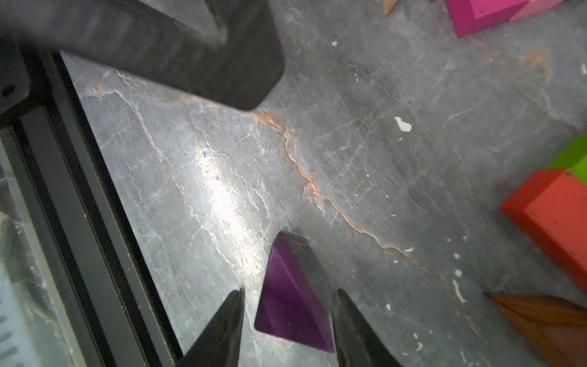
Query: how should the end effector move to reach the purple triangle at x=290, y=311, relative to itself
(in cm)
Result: right 0.1cm, down 0.9cm, forward 0.1cm
